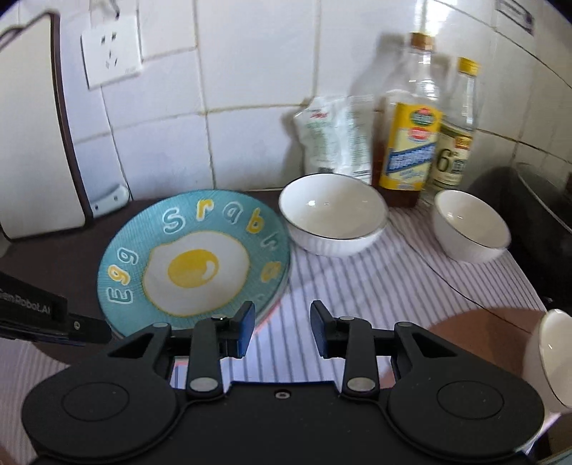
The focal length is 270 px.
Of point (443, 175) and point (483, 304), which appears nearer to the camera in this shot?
point (483, 304)

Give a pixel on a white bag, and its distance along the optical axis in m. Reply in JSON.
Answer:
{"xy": [336, 136], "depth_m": 0.337}

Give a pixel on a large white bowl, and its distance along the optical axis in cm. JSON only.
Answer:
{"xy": [333, 215], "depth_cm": 33.3}

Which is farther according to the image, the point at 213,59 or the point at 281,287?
the point at 213,59

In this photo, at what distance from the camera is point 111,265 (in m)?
0.22

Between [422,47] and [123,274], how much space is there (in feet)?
1.41

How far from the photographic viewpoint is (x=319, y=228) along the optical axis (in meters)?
0.33

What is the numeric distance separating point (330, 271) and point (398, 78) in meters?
0.28

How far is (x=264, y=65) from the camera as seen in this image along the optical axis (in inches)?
11.33

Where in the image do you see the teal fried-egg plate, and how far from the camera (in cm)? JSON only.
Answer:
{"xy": [193, 258], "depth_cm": 25.7}

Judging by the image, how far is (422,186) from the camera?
36.6 cm

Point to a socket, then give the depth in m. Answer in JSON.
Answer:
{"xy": [111, 50], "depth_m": 0.228}

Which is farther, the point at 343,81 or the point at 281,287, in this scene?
the point at 343,81

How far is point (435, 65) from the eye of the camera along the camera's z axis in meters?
0.29

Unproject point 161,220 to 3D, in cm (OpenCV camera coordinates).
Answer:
(-14.0, -3.1, 27.4)

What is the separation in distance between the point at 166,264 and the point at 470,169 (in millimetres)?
547

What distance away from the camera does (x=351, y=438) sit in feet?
0.14

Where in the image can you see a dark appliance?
(536, 222)

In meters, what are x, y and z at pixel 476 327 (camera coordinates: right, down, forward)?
(0.217, 0.091, 0.241)

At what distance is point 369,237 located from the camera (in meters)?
0.25

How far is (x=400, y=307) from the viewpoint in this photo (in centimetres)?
25.8

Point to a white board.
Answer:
(32, 143)

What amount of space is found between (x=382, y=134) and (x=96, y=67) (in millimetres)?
429
